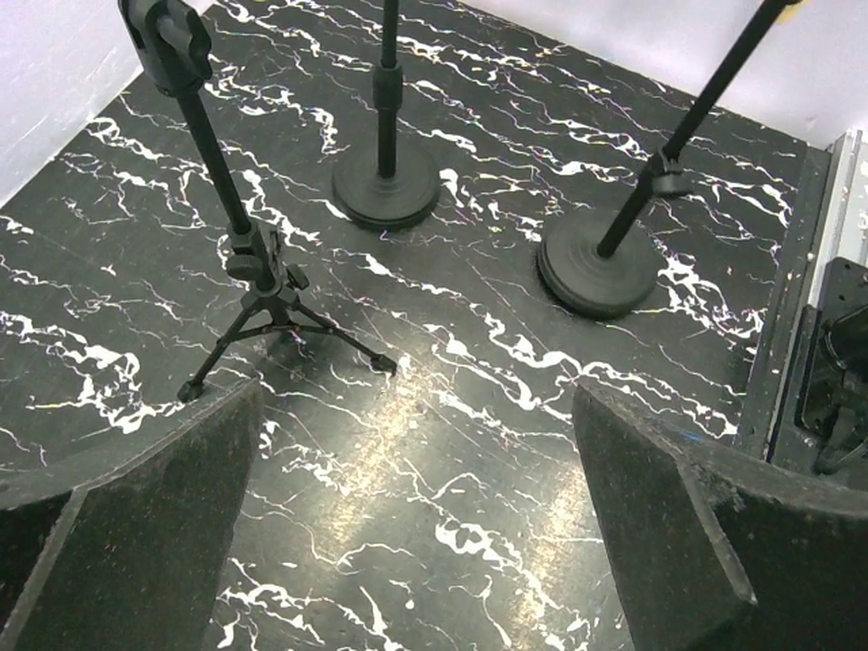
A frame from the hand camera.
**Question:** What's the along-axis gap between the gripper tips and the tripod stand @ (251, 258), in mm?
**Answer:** About 159 millimetres

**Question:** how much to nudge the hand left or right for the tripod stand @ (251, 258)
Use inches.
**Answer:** Left 4.1 inches

